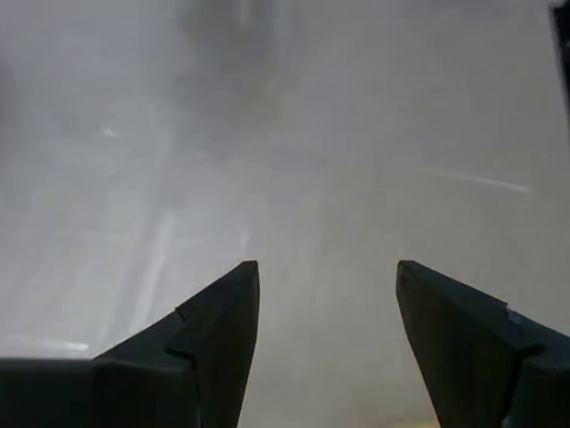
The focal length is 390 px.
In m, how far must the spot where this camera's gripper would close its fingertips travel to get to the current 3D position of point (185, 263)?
0.185

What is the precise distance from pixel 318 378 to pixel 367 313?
58 mm

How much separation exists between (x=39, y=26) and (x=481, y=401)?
0.406 meters

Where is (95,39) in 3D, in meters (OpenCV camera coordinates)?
(-0.163, -0.149, 0.333)

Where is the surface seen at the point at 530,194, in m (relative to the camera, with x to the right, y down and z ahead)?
(0.225, -0.018, 0.345)

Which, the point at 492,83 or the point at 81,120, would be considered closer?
the point at 81,120

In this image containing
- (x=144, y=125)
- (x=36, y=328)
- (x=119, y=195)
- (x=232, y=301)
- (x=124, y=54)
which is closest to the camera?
(x=232, y=301)

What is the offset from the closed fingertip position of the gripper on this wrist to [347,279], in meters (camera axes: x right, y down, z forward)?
(0.035, 0.029, 0.179)

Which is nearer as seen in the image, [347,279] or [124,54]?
[347,279]

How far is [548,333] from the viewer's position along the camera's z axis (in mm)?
64

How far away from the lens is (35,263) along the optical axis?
0.849ft

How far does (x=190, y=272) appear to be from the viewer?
272 millimetres

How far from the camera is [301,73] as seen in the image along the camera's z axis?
355 mm

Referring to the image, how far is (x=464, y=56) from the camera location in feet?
1.309

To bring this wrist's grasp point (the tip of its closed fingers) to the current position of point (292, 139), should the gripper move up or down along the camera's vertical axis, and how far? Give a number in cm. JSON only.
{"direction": "up", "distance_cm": 8.3}

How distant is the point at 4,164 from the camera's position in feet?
0.920

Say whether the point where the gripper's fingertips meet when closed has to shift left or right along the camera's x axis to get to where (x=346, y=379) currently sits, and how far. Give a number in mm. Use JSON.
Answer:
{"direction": "right", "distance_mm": 30}

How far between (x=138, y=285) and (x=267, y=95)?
19.1 centimetres

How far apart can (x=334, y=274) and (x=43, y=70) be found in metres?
0.284

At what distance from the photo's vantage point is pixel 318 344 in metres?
0.268

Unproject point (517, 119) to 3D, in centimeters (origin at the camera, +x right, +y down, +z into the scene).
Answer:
(23.2, -9.4, 37.8)

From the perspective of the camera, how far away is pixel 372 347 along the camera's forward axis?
273 mm

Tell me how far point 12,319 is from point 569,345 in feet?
0.951

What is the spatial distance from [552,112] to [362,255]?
0.272 metres

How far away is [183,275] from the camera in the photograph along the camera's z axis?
27.1cm

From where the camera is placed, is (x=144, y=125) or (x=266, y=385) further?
(x=144, y=125)

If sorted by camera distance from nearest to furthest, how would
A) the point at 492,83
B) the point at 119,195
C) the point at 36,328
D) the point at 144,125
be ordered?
the point at 36,328 < the point at 119,195 < the point at 144,125 < the point at 492,83
